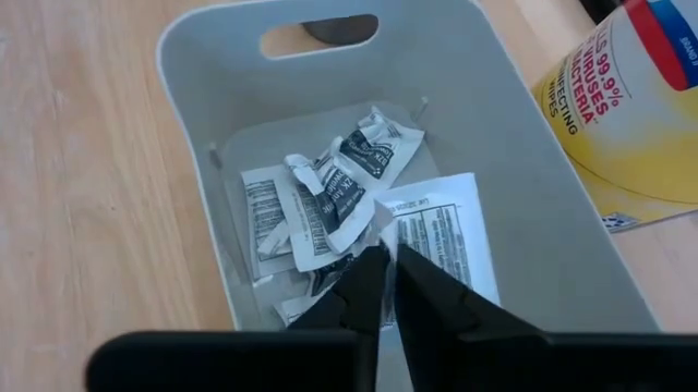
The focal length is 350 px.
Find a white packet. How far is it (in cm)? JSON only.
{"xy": [273, 260], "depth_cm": 17.9}
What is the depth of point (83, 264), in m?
0.168
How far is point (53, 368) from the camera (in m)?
0.152
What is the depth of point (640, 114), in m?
0.141
